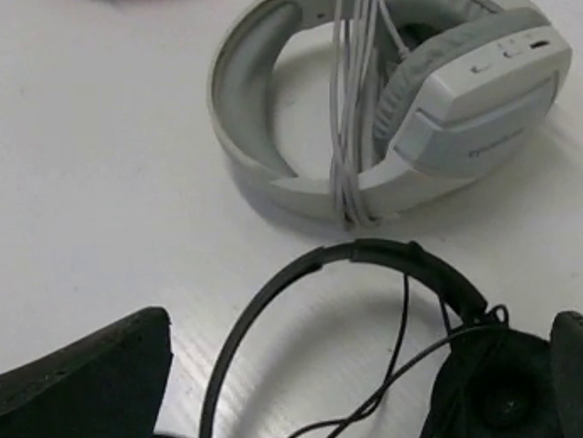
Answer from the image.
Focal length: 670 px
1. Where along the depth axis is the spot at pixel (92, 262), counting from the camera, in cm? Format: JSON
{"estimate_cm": 39.5}
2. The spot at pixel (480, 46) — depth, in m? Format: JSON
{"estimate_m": 0.329}
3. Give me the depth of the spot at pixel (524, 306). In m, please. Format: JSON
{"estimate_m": 0.348}
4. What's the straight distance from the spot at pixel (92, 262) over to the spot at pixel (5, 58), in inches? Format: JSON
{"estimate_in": 7.9}
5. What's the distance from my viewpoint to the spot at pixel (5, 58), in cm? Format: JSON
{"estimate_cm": 50.7}
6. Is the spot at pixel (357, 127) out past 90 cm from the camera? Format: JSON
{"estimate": false}
